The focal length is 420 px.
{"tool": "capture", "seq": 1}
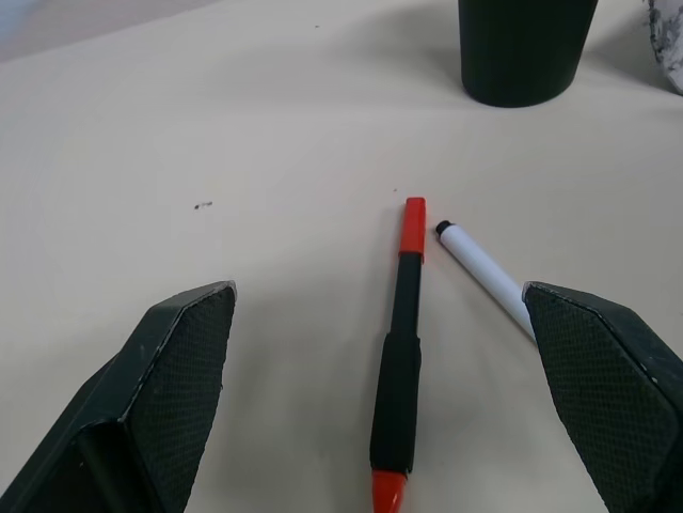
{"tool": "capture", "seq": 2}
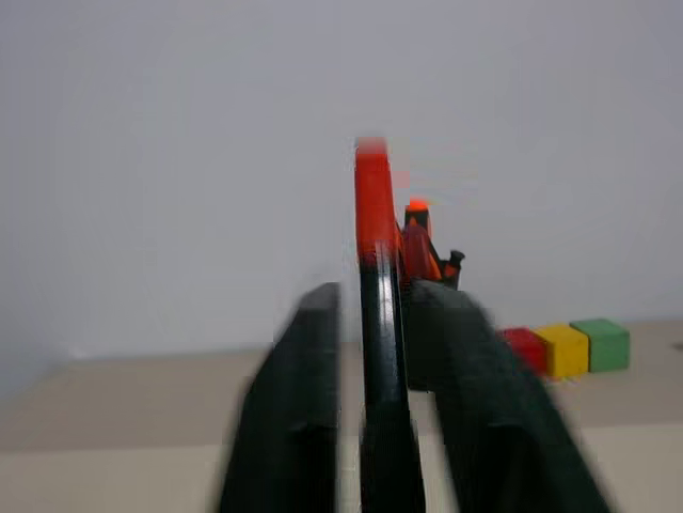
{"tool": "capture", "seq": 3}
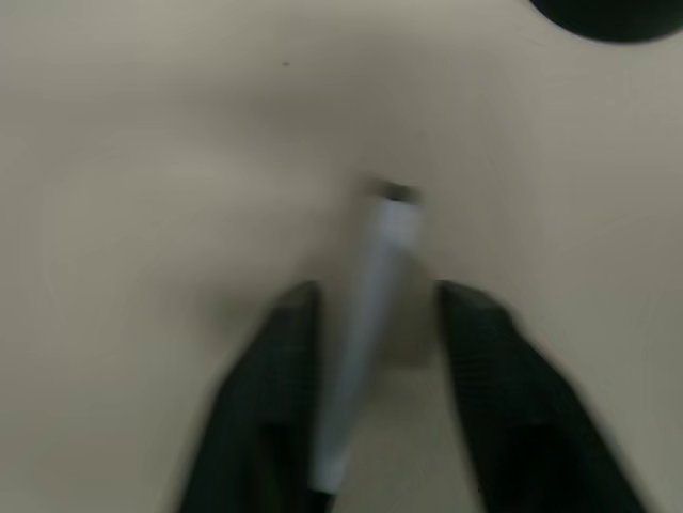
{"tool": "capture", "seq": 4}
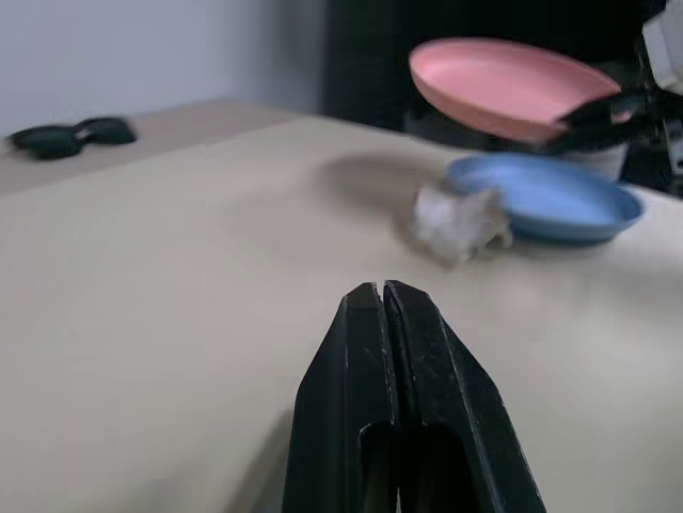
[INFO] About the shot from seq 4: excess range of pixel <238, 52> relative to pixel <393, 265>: 47.5 cm
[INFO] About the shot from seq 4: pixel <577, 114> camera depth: 30.6 cm
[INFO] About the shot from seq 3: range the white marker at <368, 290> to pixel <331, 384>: 2.3 cm
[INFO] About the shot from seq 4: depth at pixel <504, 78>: 42.2 cm
